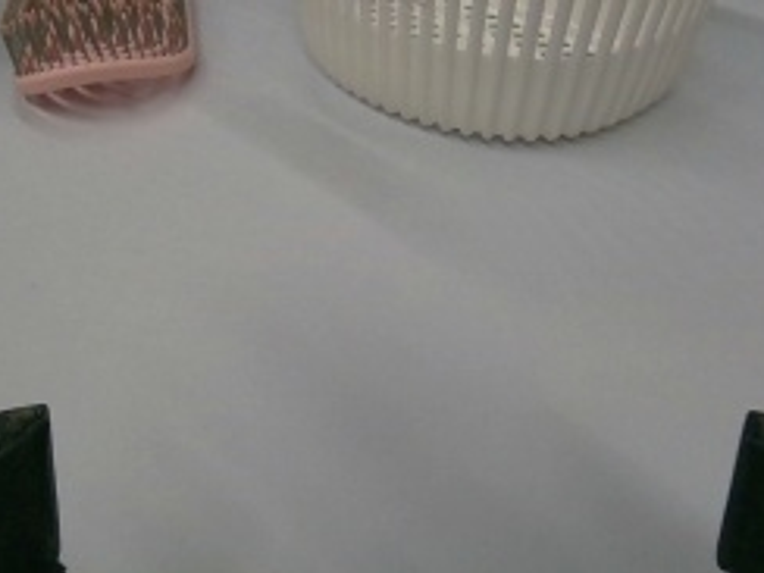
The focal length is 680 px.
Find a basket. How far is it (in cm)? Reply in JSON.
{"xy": [496, 70], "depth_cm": 20.8}
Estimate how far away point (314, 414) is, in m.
0.167
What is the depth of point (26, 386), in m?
0.179
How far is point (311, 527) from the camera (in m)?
0.149
